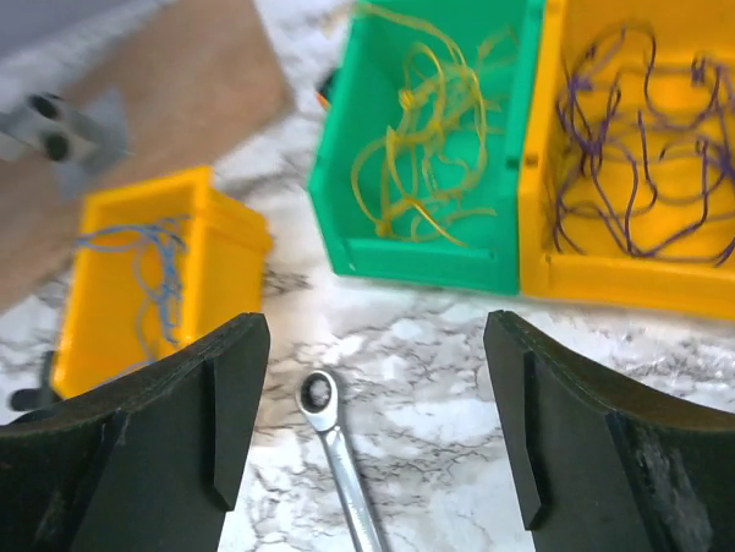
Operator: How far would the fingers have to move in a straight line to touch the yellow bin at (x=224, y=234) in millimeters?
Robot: 213
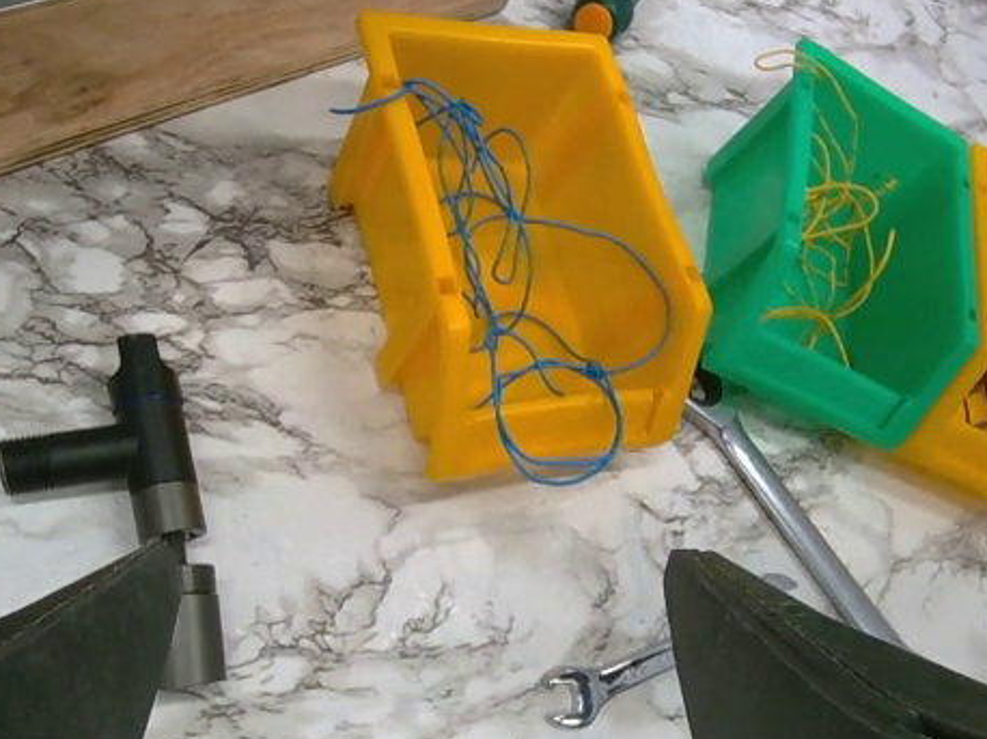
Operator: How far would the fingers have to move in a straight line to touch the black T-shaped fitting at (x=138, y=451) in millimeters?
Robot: 183
